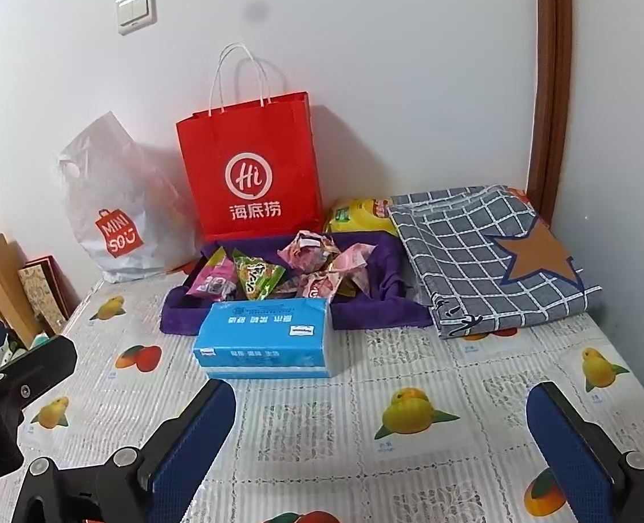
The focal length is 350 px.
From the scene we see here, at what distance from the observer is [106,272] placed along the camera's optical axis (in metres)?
0.646

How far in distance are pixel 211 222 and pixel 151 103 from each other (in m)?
0.286

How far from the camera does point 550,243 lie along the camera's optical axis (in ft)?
1.577

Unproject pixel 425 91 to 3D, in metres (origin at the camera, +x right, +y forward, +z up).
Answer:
(0.182, 0.590, 0.325)

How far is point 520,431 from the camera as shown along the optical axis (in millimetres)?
276

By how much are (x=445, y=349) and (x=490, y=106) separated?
0.497 m

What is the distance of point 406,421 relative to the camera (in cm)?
31.9

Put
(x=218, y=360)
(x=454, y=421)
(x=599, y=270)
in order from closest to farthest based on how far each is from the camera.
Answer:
(x=454, y=421), (x=218, y=360), (x=599, y=270)

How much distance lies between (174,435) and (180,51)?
69.0 centimetres

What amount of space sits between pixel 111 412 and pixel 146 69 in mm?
602

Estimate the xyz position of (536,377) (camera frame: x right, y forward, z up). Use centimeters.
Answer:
(23.9, 32.8, -13.1)

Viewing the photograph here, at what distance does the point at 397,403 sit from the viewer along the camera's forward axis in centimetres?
34.1

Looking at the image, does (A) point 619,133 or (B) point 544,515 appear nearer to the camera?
(B) point 544,515

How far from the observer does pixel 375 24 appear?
52.6cm

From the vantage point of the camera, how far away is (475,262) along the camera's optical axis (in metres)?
0.501

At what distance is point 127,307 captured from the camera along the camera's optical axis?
564 mm

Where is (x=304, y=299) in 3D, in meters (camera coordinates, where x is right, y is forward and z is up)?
(-0.022, 0.424, -0.046)

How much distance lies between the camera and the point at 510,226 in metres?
0.546

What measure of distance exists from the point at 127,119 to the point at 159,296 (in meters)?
0.377

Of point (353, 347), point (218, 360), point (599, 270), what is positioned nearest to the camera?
point (218, 360)

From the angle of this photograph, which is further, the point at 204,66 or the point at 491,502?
the point at 204,66

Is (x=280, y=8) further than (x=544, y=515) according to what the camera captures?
Yes

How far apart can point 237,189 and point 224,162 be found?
54mm
